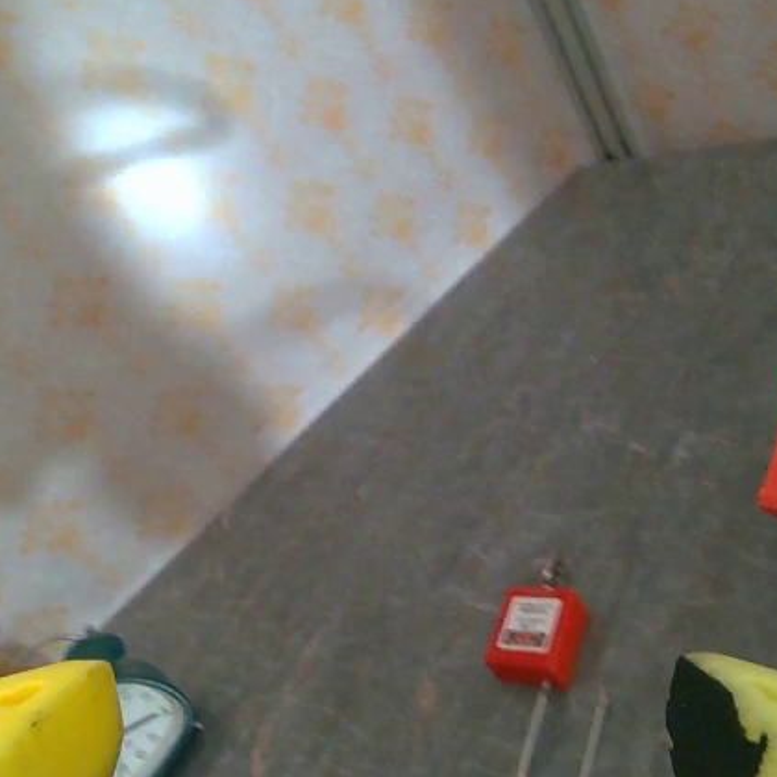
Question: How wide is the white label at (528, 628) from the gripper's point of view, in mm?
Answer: around 26 mm

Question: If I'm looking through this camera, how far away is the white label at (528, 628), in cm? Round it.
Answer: around 36 cm

